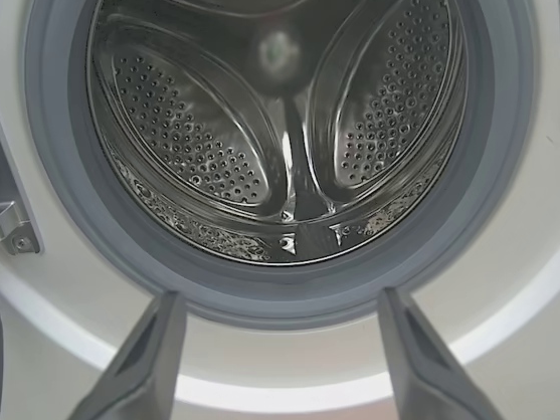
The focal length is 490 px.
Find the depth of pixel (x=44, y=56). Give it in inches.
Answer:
11.5
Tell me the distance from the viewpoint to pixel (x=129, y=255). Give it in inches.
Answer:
13.9
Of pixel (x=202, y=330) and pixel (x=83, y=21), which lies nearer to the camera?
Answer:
pixel (x=83, y=21)
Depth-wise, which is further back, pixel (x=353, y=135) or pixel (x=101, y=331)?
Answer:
pixel (x=353, y=135)
